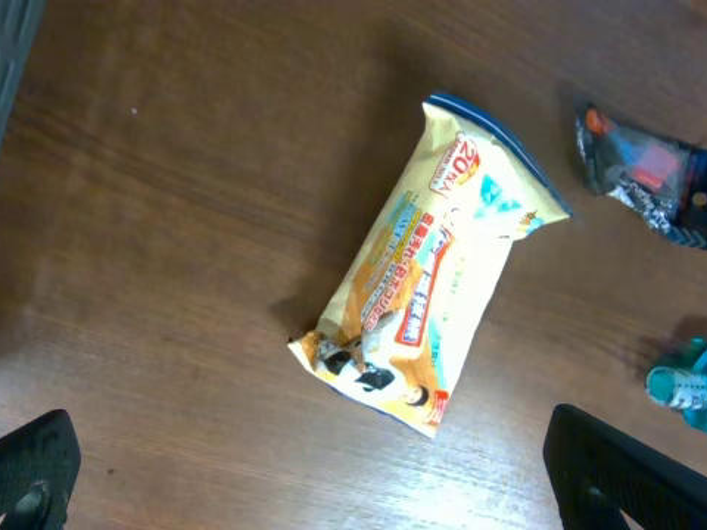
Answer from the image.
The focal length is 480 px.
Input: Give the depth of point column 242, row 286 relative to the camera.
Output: approximately 32.8 cm
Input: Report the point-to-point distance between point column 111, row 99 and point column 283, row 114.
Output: approximately 11.0 cm
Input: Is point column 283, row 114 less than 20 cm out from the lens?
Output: nope
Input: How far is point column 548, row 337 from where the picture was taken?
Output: approximately 39.4 cm
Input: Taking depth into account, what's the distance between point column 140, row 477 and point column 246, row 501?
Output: approximately 8.0 cm
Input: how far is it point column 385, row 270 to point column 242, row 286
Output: approximately 10.1 cm
